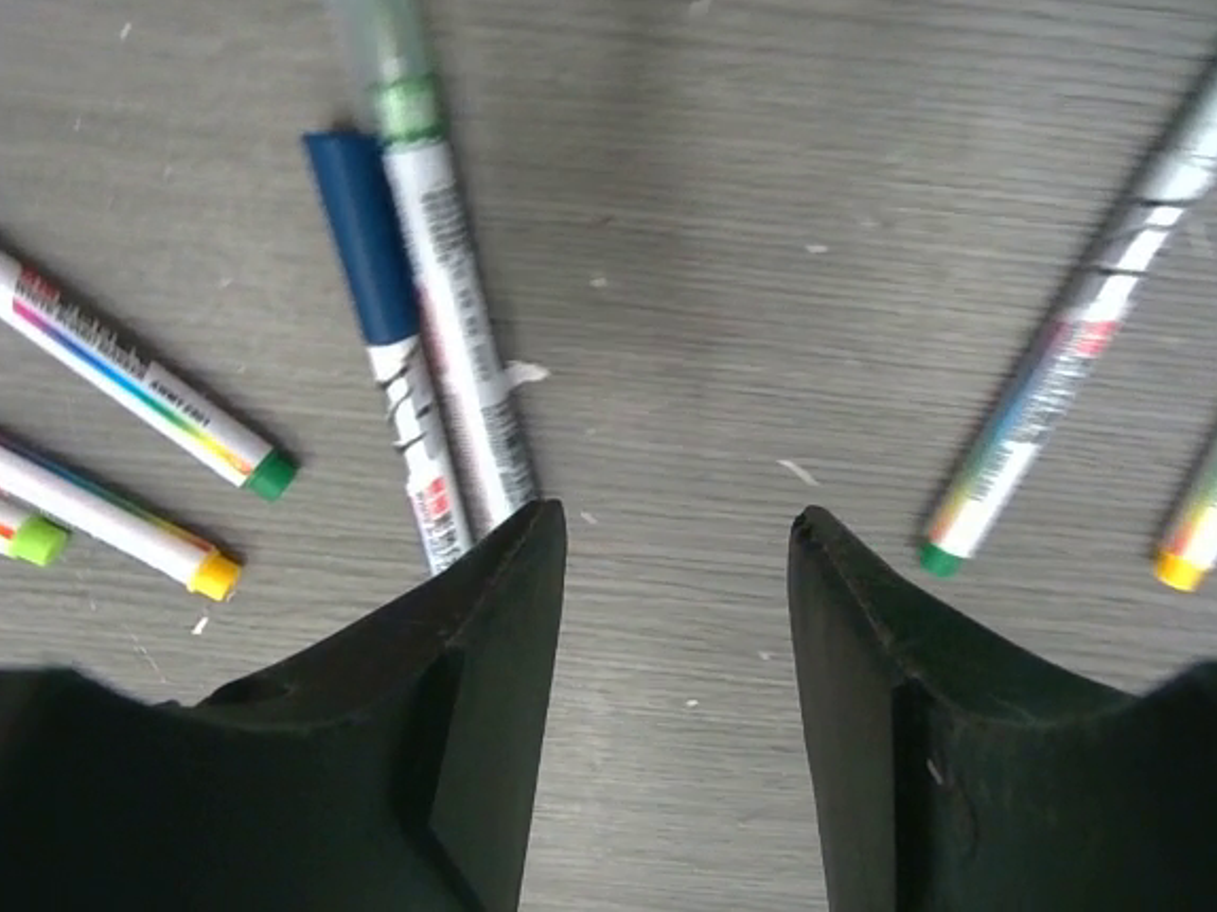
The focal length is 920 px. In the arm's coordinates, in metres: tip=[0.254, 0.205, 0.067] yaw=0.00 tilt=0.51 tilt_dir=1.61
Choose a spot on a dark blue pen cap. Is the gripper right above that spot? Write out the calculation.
Dark blue pen cap: at (340, 149)
Spot straight below the gripper: (678, 408)
Error right in the image ≈ -0.062 m
Error up in the image ≈ 0.055 m
Image right, in the arm's axes = (cos(yaw), sin(yaw)) = (cos(0.00), sin(0.00)) = (1.000, 0.000)
Image up, in the arm's axes = (-sin(yaw), cos(yaw)) = (0.000, 1.000)
Move = error right * image right + error up * image up = -0.062 * (1.000, 0.000) + 0.055 * (0.000, 1.000) = (-0.062, 0.055) m
Target = tip + move = (0.254, 0.205) + (-0.062, 0.055) = (0.192, 0.260) m
Length of the move = sqrt((-0.062)^2 + 0.055^2) = 0.083 m
Lined up (within 0.02 m)? 0.083 >= 0.02, so no
